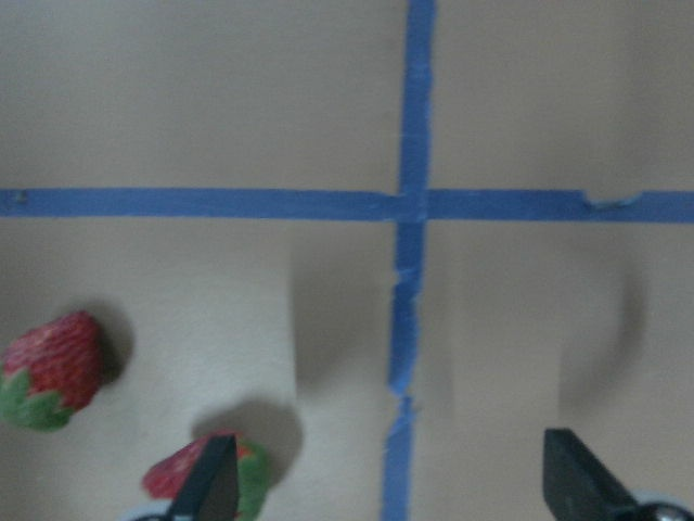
pixel column 555, row 480 camera range - 5.4 inches.
estimated depth of pixel column 323, row 322 - 6.7 inches.
pixel column 548, row 393 depth estimate - 6.4 inches.
depth at pixel column 315, row 466 - 6.8 inches.
pixel column 79, row 204 range from camera - 6.9 inches.
camera-to-pixel column 656, row 293 distance - 6.2 inches.
range to pixel column 230, row 415 - 6.9 inches.
direct distance pixel column 79, row 204–pixel column 315, row 466 - 4.8 inches.
